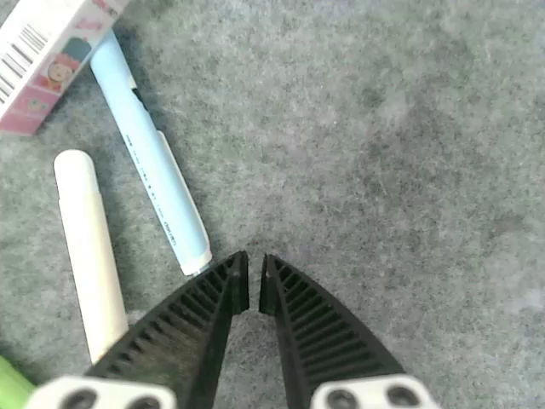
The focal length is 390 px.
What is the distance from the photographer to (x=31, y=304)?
0.407 ft

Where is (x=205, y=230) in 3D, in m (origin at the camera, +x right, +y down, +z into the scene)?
(-0.021, 0.011, 0.132)

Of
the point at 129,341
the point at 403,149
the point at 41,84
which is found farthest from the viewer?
the point at 403,149

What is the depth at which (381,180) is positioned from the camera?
14.2 cm

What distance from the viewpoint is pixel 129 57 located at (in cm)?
13.4

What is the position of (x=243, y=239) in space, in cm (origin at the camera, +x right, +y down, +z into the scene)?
(-0.9, 1.4, 13.4)

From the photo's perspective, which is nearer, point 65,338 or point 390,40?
point 65,338

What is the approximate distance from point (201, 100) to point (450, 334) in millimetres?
124

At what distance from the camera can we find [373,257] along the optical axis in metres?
0.140

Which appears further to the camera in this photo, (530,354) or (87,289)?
(530,354)

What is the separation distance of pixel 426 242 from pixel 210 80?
9.8 centimetres

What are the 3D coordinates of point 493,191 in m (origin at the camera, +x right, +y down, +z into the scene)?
(0.086, -0.003, 0.149)

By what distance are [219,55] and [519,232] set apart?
0.131 metres

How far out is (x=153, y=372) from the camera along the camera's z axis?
3.00 inches

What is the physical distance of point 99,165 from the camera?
13.0 cm

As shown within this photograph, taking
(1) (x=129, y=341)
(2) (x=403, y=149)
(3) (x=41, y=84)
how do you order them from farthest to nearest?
1. (2) (x=403, y=149)
2. (3) (x=41, y=84)
3. (1) (x=129, y=341)

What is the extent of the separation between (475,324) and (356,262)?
5.2 cm

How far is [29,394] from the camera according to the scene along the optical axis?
0.389 ft

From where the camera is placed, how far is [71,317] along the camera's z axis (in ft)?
0.411

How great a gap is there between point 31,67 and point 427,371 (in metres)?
0.163

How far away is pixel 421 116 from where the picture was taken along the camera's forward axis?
146mm

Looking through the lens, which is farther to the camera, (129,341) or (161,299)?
(161,299)
